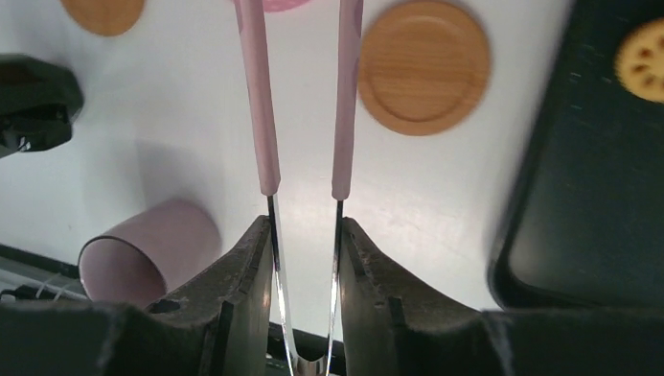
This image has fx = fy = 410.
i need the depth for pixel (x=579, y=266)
The distance from the camera to pixel (x=579, y=266) is 12.0 in.
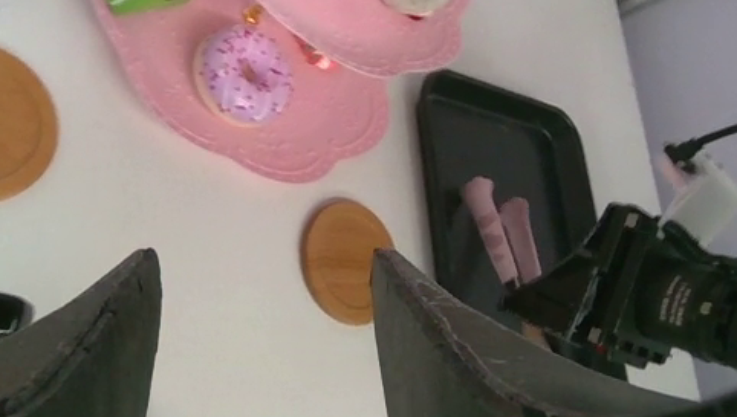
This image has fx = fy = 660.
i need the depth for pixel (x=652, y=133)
The distance from the camera to pixel (x=652, y=133) is 37.4 in.
